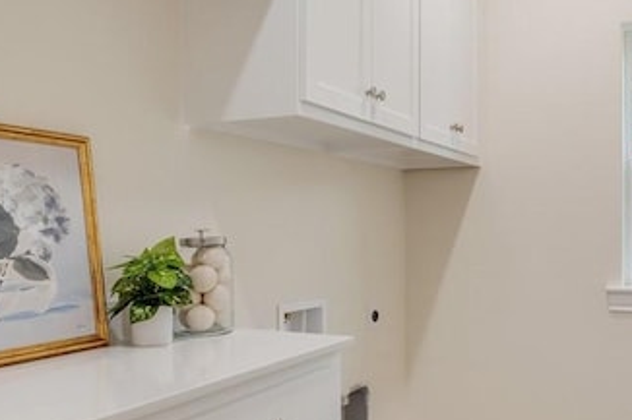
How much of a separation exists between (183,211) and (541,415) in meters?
1.91

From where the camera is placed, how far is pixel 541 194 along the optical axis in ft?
9.16

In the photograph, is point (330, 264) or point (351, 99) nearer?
point (351, 99)

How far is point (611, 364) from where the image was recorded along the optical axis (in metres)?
2.62

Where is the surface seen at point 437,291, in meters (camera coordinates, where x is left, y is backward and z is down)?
(-0.59, -3.06, 0.40)

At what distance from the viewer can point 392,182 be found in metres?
3.03

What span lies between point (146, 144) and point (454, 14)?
5.03 ft

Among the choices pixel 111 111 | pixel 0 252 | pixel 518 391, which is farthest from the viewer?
pixel 518 391

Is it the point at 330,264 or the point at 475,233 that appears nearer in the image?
the point at 330,264

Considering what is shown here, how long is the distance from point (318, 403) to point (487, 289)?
1.65 metres

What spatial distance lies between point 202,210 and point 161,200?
6.0 inches

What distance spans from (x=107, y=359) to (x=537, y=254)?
6.57ft

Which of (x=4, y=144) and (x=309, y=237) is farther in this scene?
(x=309, y=237)

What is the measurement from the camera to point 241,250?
205 centimetres

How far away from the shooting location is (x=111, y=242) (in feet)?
5.39

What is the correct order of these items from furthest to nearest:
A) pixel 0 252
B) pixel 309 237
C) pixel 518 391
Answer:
pixel 518 391
pixel 309 237
pixel 0 252

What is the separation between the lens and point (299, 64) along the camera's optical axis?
1.71m

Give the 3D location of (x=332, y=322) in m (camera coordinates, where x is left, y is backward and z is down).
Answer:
(-0.07, -2.51, 0.44)

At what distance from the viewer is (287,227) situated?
2.26 m

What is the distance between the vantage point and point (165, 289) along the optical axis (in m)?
1.53

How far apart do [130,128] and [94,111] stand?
0.11m

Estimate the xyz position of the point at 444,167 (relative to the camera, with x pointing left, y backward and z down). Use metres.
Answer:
(-0.62, -3.00, -0.20)

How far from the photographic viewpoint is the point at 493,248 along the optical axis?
292 centimetres
